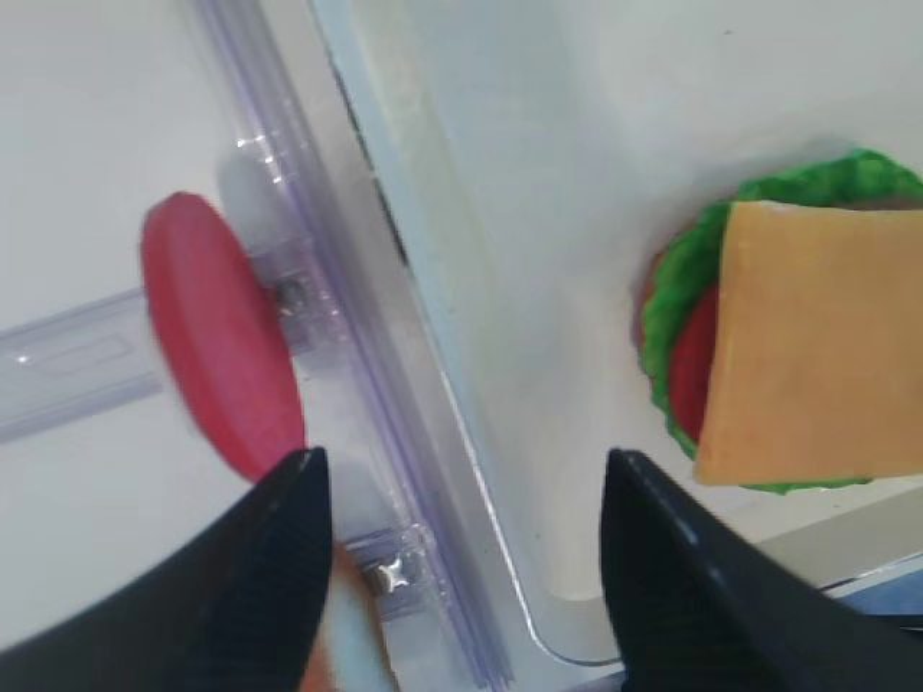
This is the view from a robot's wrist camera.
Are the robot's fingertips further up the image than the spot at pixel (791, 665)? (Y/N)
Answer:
Y
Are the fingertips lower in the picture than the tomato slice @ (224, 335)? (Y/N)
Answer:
Y
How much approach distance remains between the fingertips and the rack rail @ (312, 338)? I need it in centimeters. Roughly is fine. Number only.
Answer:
12
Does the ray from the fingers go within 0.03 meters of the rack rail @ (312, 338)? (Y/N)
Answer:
N
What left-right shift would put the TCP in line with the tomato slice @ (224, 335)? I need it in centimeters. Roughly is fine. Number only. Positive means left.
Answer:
+5
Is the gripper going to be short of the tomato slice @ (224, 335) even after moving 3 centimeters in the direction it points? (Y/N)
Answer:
Y
